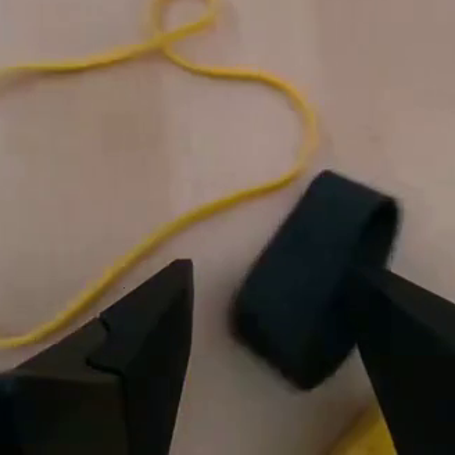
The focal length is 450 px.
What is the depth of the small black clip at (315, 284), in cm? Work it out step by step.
Actual span ≈ 5.1 cm
Endpoints: (268, 364), (373, 189)
Span in the image = √((373 - 268)² + (364 - 189)²) = 204 px
Depth = focal length × actual span / span in the image = 450 × 5.1 / 204 = 11.2 cm
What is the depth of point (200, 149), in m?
0.128
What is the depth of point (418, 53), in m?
0.138
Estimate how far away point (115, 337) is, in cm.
6.6
